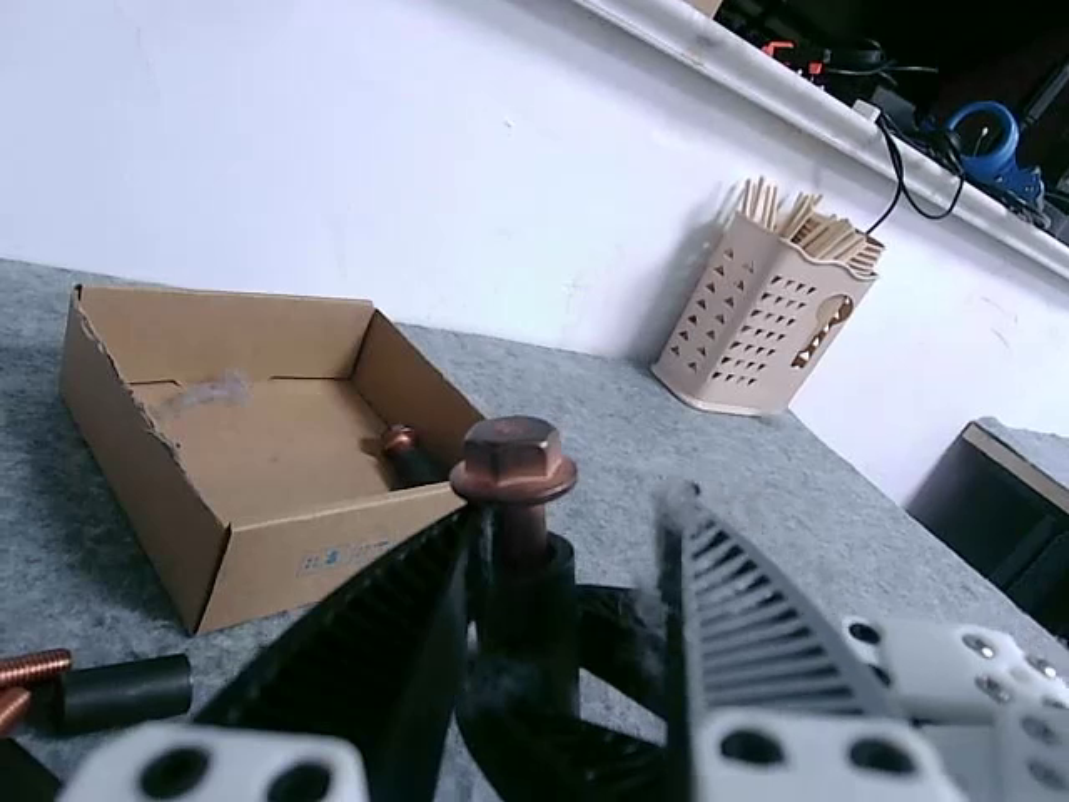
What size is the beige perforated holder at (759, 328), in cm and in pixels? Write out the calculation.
Real span ≈ 15.5 cm
Opposite edges: (718, 410), (801, 252)
Span in pixels = √((801 - 718)² + (410 - 252)²) = 178 px
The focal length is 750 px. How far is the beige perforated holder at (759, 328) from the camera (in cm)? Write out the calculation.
Depth = focal length · real span / span in pixels = 750 · 15.5 / 178 = 65.3 cm
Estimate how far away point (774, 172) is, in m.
0.647
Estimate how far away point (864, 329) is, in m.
0.847
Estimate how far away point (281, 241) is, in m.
0.473
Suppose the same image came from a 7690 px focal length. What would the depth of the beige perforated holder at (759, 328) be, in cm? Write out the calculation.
Depth = focal length · real span / span in pixels = 7690 · 15.5 / 178 = 669.6 cm
